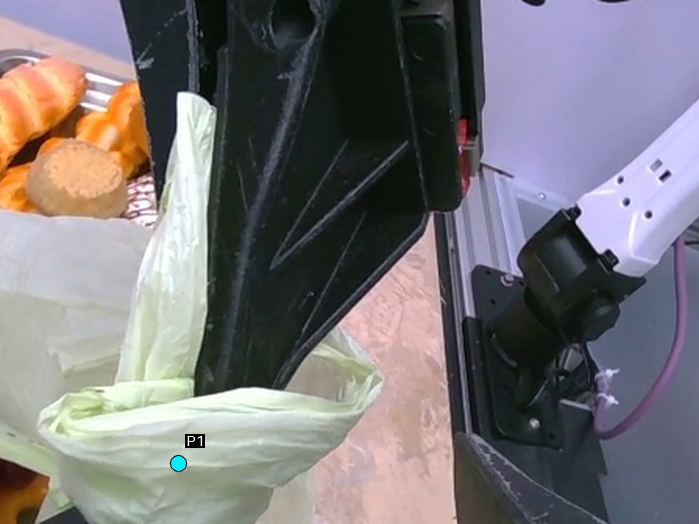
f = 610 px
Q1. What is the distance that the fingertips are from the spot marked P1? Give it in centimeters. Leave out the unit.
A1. 7

